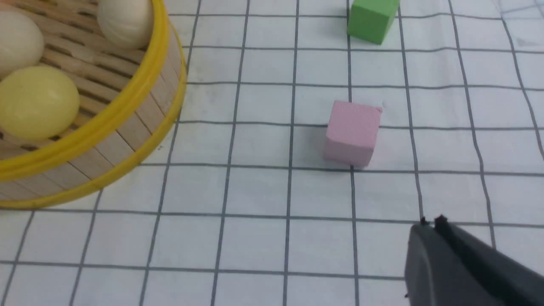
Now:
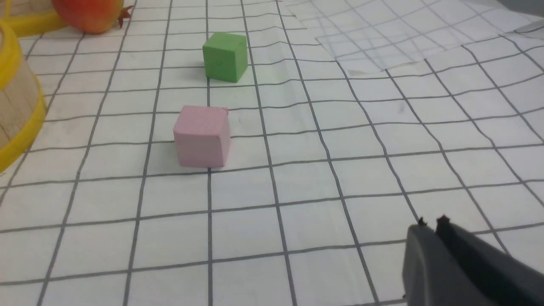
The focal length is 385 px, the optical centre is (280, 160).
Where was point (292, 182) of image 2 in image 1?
[438, 197]
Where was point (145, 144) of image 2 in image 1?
[288, 127]
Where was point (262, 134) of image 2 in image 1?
[408, 126]
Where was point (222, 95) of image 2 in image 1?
[364, 64]
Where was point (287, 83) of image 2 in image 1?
[440, 53]
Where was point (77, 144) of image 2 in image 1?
[223, 119]
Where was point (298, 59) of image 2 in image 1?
[456, 15]
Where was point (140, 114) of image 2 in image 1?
[280, 86]
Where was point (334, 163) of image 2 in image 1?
[486, 178]
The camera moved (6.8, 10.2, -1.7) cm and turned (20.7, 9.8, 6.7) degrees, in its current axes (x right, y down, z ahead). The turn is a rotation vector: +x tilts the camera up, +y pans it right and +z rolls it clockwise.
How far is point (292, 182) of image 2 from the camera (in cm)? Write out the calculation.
Same point in image 1: (438, 197)
Lens distortion: small
Without the rotation = (438, 197) rotated by (-20.7, -9.8, -6.7) degrees = (388, 326)
Shift in y = 326 - 182 = 144 px
Pixels from centre = 326 - 160 = 166 px
Depth = (focal length * move down - pixels from centre * move ahead) / shift = (385 * 10.2 - 166 * (-1.7)) / 144 = (3927 - (-282.2)) / 144 = 4209.2 / 144 = 29.2 cm
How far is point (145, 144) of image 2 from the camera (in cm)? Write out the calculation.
Same point in image 1: (288, 127)
Lens distortion: small
Without the rotation = (288, 127) rotated by (-20.7, -9.8, -6.7) degrees = (225, 273)
Shift in y = 273 - 144 = 129 px
Pixels from centre = 273 - 160 = 113 px
Depth = (focal length * move down - pixels from centre * move ahead) / shift = (385 * 10.2 - 113 * (-1.7)) / 129 = (3927 - (-192.1)) / 129 = 4119.1 / 129 = 31.9 cm
